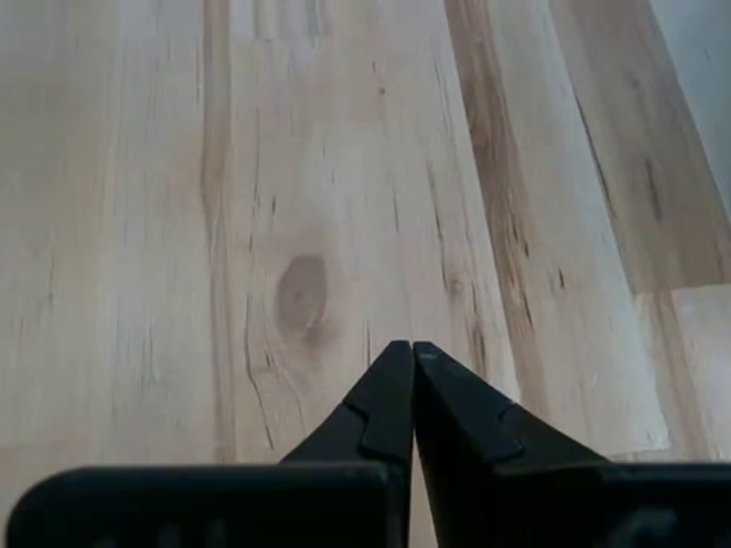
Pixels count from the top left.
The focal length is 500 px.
distance from camera to the spot at pixel (468, 227) (cm): 17.2
distance camera to the spot at pixel (253, 452) (cm): 14.7
the spot at pixel (314, 113) depth (from camera) (cm): 18.5
the spot at pixel (124, 396) z-depth (cm): 15.1
range the spot at pixel (35, 92) to the spot at pixel (253, 452) (cm): 15.6
